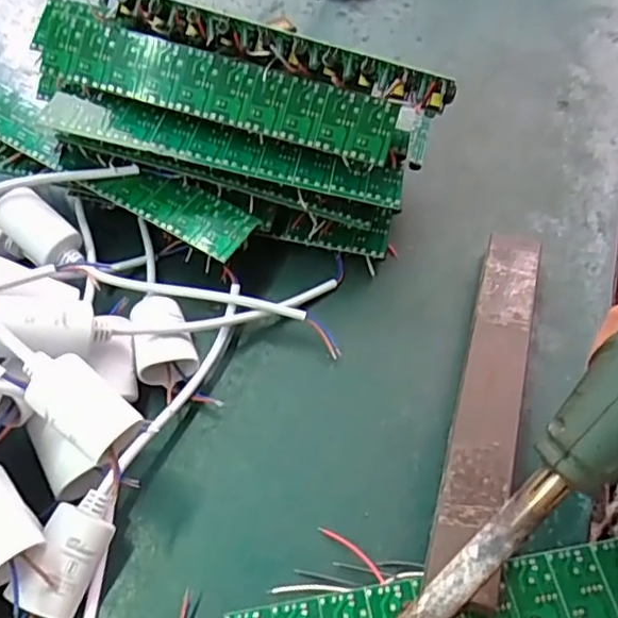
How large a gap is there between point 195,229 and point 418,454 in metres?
0.175

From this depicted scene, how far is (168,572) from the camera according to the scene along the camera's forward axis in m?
0.286

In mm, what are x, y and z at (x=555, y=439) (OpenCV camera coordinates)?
(87, 46, 216)

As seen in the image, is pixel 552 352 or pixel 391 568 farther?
pixel 552 352

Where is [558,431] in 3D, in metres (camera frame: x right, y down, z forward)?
(0.089, 0.044, 0.219)

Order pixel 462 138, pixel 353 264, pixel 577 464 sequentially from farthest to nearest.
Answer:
pixel 462 138 → pixel 353 264 → pixel 577 464

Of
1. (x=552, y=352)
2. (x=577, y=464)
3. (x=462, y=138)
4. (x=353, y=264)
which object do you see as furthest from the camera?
(x=462, y=138)

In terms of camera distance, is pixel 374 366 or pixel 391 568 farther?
pixel 374 366

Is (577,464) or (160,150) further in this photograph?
(160,150)

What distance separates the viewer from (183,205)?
1.183 ft

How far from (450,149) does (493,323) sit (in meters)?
0.146

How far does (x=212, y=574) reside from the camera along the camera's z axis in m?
0.285

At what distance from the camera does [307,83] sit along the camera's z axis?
34.4 cm

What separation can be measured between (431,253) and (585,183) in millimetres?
120

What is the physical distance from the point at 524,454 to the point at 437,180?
0.189m

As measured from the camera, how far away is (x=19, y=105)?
0.389m

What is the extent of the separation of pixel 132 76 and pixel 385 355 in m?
0.216

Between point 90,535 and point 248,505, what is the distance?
2.92 inches

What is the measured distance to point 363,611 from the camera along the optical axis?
265mm

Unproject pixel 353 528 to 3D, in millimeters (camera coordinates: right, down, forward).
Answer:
(22, 106, 298)

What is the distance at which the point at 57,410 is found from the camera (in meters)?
0.258

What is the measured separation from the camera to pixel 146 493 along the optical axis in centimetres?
31.0

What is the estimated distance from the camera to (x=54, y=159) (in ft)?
1.220
